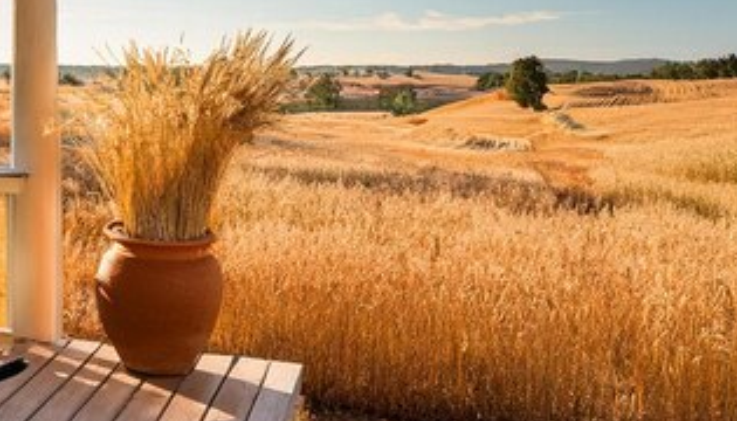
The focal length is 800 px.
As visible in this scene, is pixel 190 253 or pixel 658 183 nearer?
pixel 190 253

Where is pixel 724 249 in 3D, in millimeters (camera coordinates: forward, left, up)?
(4428, -1902, -196)

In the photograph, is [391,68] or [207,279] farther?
[391,68]

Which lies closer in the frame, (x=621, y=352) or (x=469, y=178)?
(x=621, y=352)

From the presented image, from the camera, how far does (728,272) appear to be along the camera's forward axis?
371 cm

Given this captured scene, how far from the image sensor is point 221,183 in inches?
106

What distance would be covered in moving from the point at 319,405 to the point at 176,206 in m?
1.38

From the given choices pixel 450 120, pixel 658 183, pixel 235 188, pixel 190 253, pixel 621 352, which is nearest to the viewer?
pixel 190 253

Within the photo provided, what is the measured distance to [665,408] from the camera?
3286 mm

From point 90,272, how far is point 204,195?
7.17ft

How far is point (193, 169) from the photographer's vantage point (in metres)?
2.62

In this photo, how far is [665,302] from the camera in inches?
130

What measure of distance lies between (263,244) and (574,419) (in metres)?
1.67

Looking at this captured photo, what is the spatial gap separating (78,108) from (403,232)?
2614 millimetres

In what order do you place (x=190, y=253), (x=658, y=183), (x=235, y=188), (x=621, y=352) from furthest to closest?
(x=658, y=183) → (x=235, y=188) → (x=621, y=352) → (x=190, y=253)

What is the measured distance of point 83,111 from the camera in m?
2.69

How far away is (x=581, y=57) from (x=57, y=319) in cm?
650

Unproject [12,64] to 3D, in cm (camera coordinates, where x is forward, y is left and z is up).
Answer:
(286, 131, 54)

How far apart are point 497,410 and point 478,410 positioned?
3.2 inches

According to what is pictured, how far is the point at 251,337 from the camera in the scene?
371cm

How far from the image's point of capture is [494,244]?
4428 millimetres

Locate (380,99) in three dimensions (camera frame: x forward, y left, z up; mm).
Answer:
(8341, -116, 1171)

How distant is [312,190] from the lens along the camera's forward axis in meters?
6.04
